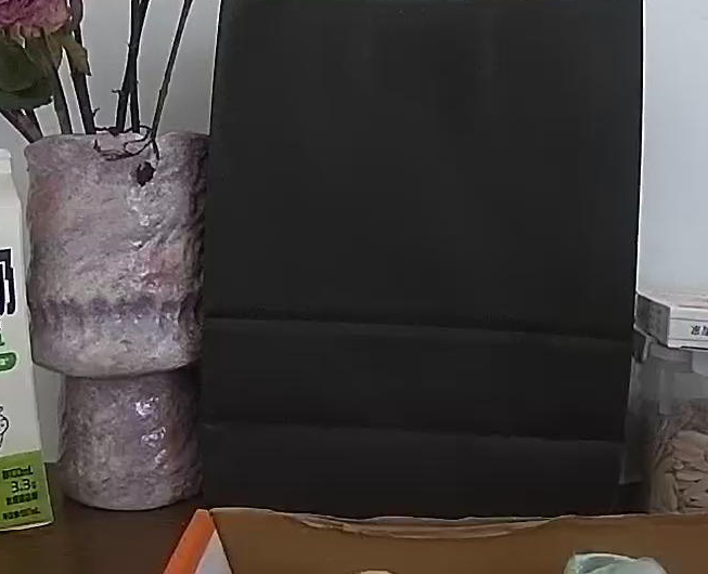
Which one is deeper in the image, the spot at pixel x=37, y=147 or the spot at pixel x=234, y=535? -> The spot at pixel x=37, y=147
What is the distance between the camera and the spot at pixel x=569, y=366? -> About 456mm
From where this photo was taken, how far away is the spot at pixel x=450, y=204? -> About 461mm
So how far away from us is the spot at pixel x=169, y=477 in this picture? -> About 508mm
